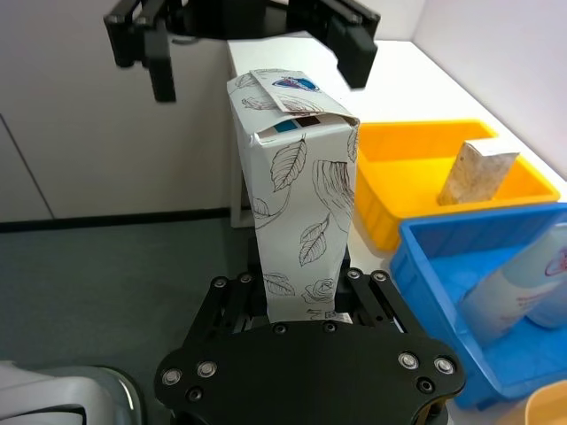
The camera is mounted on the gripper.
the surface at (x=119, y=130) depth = 98 centimetres
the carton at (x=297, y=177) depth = 11 centimetres
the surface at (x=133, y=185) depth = 113 centimetres
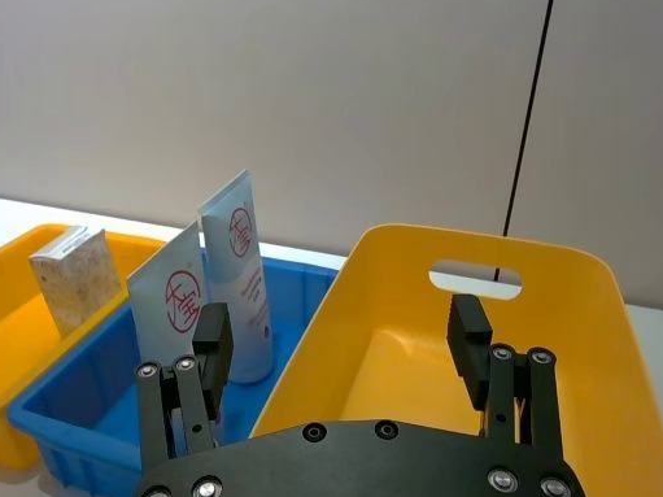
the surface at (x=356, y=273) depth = 42 centimetres
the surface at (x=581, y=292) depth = 40 centimetres
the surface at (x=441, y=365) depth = 46 centimetres
